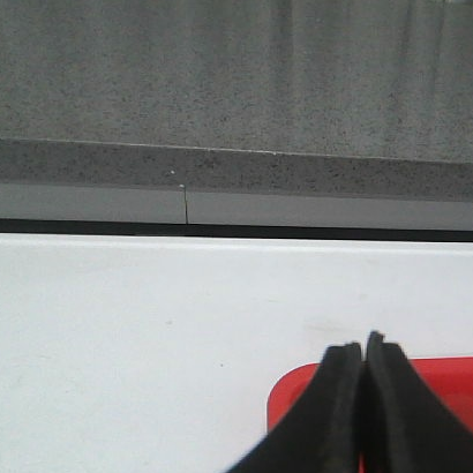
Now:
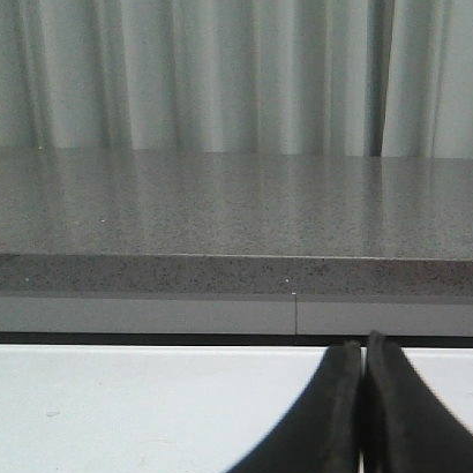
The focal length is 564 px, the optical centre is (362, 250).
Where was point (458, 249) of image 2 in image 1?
[362, 142]
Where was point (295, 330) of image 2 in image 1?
[185, 220]
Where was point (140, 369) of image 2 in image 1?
[11, 266]
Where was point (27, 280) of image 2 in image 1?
out of view
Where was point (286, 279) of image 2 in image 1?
[172, 171]
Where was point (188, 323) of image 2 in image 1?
[63, 211]
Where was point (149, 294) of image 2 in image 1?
[11, 181]
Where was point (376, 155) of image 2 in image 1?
out of view
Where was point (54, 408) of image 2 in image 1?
out of view
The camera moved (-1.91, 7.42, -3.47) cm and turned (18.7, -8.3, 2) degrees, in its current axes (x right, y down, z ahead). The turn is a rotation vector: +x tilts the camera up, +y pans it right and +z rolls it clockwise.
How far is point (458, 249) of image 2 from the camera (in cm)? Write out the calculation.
Same point in image 1: (362, 142)
Lens distortion: small
With the camera's turn undone = (362, 142) rotated by (-18.7, 8.3, -2) degrees = (444, 327)
Disparity in y = 327 − 249 = 78 px
Pixels from centre = 327 − 250 = 77 px
Depth = (focal length × move down − pixels from centre × move ahead) / disparity = (564 × 7.42 − 77 × (-3.47)) / 78 = (4184.88 − (-267.19)) / 78 = 4452.07 / 78 = 57.1 cm
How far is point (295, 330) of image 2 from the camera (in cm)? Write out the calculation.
Same point in image 1: (185, 220)
Lens distortion: small
With the camera's turn undone = (185, 220) rotated by (-18.7, 8.3, -2) degrees = (269, 411)
Disparity in y = 411 − 330 = 81 px
Pixels from centre = 411 − 250 = 161 px
Depth = (focal length × move down − pixels from centre × move ahead) / disparity = (564 × 7.42 − 161 × (-3.47)) / 81 = (4184.88 − (-558.67)) / 81 = 4743.55 / 81 = 58.6 cm
